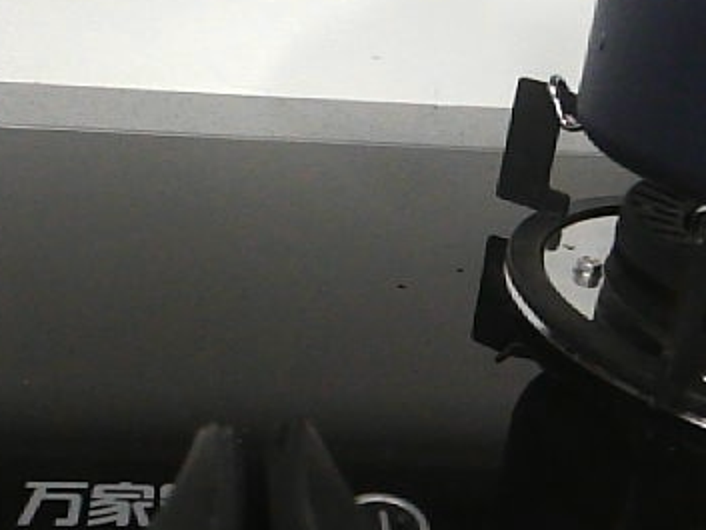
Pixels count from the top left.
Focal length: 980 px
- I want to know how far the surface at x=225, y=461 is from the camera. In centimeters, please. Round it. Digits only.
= 10
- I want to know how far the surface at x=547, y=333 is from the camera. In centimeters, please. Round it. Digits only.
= 33
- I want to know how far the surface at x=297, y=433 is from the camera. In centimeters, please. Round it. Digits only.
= 11
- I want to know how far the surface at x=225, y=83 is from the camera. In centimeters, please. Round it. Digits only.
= 56
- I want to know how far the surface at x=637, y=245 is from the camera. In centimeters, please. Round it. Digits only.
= 33
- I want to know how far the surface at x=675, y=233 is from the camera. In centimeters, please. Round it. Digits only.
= 32
